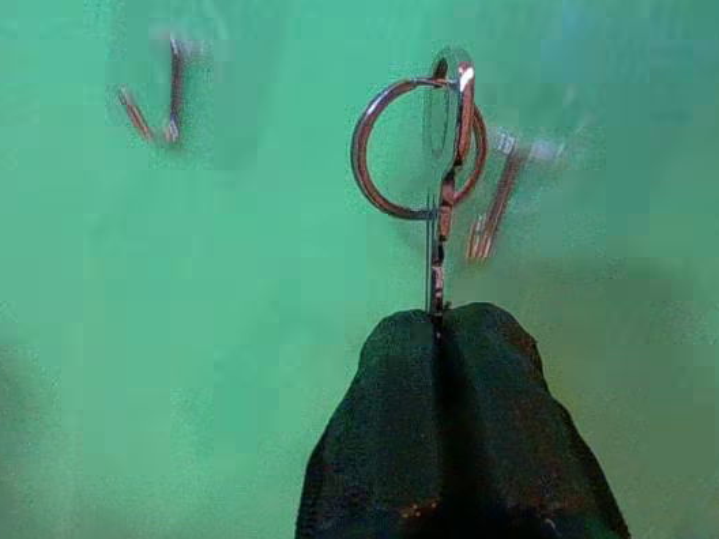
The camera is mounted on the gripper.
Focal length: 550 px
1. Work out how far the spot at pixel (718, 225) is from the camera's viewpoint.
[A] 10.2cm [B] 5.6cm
[A] 10.2cm
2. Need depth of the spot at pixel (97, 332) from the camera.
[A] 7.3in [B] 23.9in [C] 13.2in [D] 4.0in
[A] 7.3in
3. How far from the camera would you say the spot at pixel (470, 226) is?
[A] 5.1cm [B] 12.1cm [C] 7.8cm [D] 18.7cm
[B] 12.1cm
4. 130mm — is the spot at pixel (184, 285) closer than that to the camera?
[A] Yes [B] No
[B] No
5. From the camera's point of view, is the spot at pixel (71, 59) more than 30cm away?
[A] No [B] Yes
[A] No
